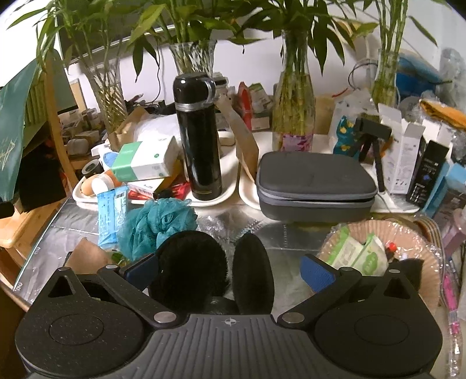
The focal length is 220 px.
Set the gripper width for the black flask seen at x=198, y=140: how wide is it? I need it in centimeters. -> 6.2 cm
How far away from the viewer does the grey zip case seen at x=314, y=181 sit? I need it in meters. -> 0.327 m
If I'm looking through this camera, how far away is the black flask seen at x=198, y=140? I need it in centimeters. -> 34.6 cm
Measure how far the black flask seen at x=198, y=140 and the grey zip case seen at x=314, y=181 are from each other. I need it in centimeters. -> 19.9 cm
